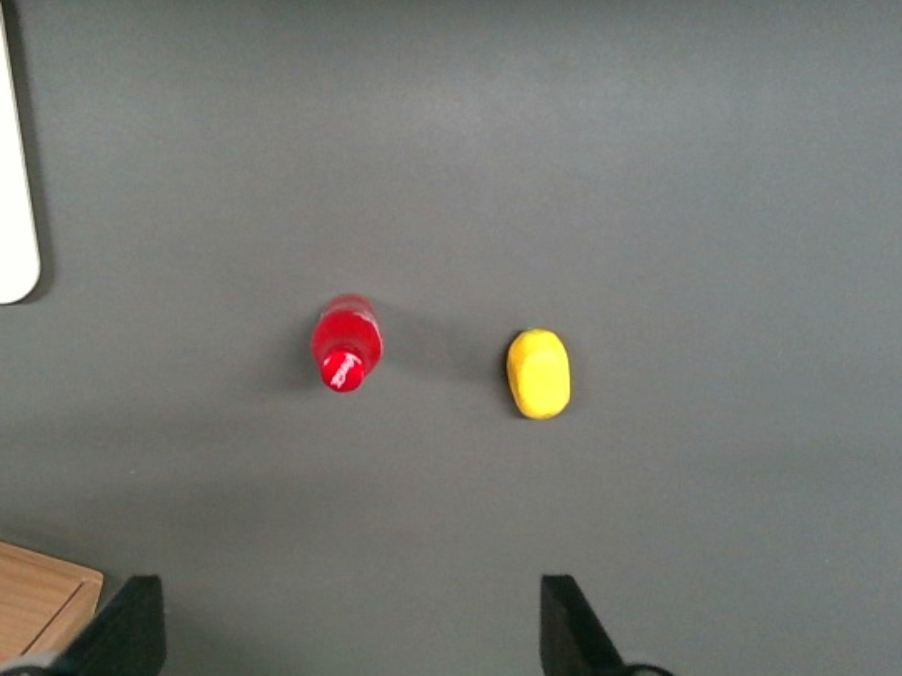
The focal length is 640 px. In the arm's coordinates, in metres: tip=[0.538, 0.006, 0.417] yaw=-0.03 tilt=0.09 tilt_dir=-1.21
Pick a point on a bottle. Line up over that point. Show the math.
Bottle: at (346, 341)
Where the gripper would land: (356, 360)
Offset right in the picture ~ -0.007 m
Offset up in the picture ~ 0.010 m
Picture right, in the arm's axes = (cos(yaw), sin(yaw)) = (cos(-0.03), sin(-0.03)) = (1.000, -0.030)
Picture up, in the arm's axes = (-sin(yaw), cos(yaw)) = (0.030, 1.000)
Move = offset right * picture right + offset up * picture up = -0.007 * (1.000, -0.030) + 0.010 * (0.030, 1.000) = (-0.007, 0.010) m
Target = tip + move = (0.538, 0.006) + (-0.007, 0.010) = (0.531, 0.016) m
Distance to move = sqrt((-0.007)**2 + 0.010**2) = 0.012 m
Already lined up (within 0.02 m)? 0.012 < 0.02, so yes
